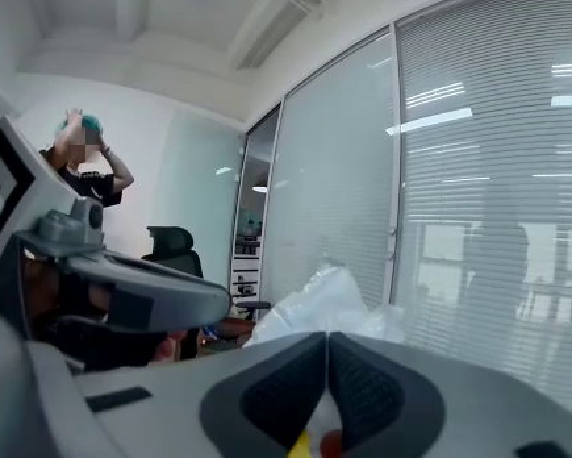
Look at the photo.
**Question:** Which is at less depth: the spot at (x=312, y=304) or the spot at (x=312, y=58)?
**Answer:** That's the spot at (x=312, y=304).

**Question:** Find the real distance, not the image one, between the spot at (x=312, y=58) and the spot at (x=186, y=308).
**Answer:** The distance is about 193.9 centimetres.

**Question:** Find the real distance, not the image one, between the spot at (x=312, y=304) and the spot at (x=467, y=240).
**Answer:** Best guess: 63.4 centimetres.

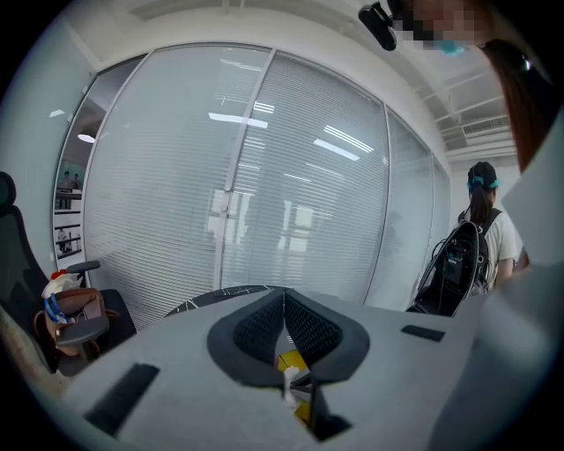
**Question:** Which is at less depth: the spot at (x=180, y=203) or the spot at (x=330, y=175)?
**Answer:** That's the spot at (x=180, y=203).

**Question:** Find the real distance, not the image one, between the spot at (x=263, y=127) and the spot at (x=327, y=243).
**Answer:** The distance is about 76.2 centimetres.

**Question:** Find the real distance, not the image one, between the spot at (x=361, y=279) and the spot at (x=180, y=203).
**Answer:** Best guess: 126.4 centimetres.

